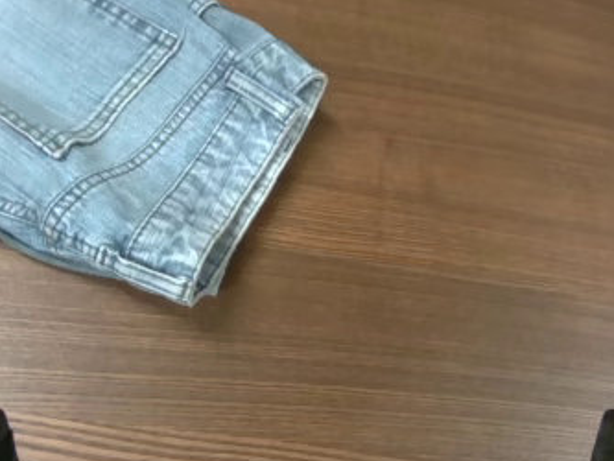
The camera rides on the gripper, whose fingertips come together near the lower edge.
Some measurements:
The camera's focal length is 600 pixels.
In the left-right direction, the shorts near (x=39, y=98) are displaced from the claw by 16 centimetres to the left.
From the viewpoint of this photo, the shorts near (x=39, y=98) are 36 centimetres away.
